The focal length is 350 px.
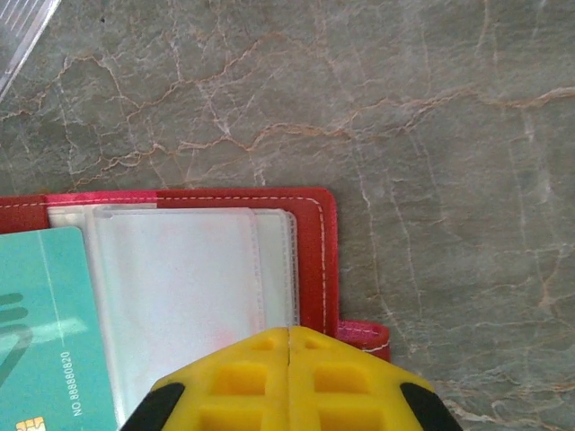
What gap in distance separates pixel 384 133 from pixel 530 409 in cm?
8.9

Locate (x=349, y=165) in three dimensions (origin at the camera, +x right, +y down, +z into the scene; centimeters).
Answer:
(1.7, -1.3, 10.1)

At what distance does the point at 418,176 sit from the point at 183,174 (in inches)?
2.87

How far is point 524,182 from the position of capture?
90 mm

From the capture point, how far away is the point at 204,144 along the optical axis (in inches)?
4.40

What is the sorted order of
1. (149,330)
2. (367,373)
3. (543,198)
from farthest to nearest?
1. (149,330)
2. (543,198)
3. (367,373)

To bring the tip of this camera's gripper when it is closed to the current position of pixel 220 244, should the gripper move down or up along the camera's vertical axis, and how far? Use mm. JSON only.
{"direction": "up", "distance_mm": 25}

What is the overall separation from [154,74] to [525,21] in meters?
0.10

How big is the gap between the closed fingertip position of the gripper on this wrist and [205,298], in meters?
0.03

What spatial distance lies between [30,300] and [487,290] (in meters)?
0.14

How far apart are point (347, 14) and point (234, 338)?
0.10 m

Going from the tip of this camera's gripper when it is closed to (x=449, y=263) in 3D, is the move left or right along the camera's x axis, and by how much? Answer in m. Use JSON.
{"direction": "right", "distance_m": 0.044}

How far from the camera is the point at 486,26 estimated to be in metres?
0.09

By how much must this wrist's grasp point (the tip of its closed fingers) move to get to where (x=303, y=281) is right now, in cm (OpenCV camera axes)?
(0.3, -1.4, 1.3)

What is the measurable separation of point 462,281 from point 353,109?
0.187ft

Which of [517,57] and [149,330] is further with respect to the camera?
[149,330]

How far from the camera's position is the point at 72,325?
123 millimetres

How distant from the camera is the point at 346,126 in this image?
0.326 ft

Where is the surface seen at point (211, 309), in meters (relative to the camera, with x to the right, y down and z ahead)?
(-0.025, 0.031, 0.112)

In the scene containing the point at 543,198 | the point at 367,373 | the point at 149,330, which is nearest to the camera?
the point at 367,373

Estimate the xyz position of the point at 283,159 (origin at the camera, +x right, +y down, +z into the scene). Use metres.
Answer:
(-0.002, -0.016, 0.106)

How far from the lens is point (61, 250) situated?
0.393 feet

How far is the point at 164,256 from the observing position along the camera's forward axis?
11.2cm

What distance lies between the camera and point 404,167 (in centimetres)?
9.7

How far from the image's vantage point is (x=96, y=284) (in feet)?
0.40

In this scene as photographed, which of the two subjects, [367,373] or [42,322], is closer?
[367,373]
